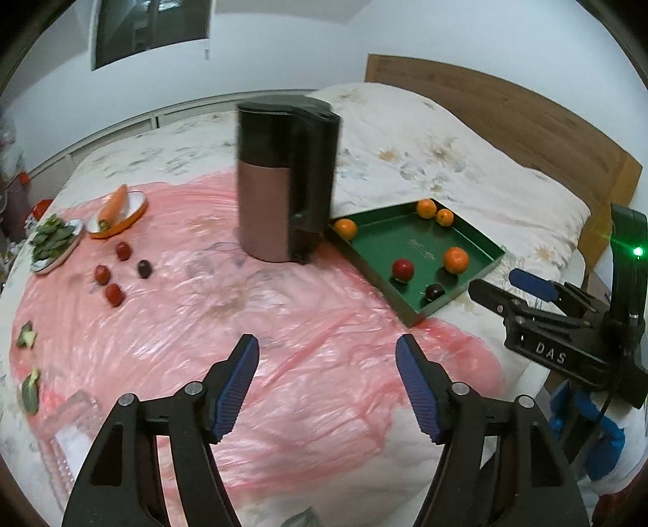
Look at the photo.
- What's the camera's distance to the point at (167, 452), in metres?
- 0.155 metres
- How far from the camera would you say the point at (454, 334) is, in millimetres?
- 272 millimetres
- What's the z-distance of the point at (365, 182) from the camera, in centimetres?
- 58.6 centimetres
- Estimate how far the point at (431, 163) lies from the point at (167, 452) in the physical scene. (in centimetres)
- 89.5 centimetres
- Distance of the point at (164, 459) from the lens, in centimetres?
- 14.9 centimetres
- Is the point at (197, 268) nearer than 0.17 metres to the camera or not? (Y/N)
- N
